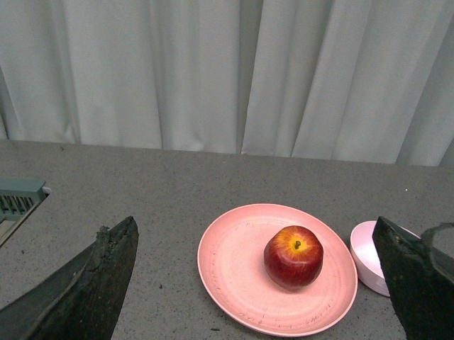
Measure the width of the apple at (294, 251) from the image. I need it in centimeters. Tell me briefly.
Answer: Width-wise, the apple at (294, 251) comes in at 8.2cm.
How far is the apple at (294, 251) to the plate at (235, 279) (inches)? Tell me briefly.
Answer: From the apple at (294, 251) to the plate at (235, 279) it is 3.8in.
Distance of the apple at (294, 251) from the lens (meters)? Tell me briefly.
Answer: The range from the camera to the apple at (294, 251) is 0.363m.
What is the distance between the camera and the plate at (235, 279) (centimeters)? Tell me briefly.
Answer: Along the camera's viewing axis, the plate at (235, 279) is 40.2cm out.
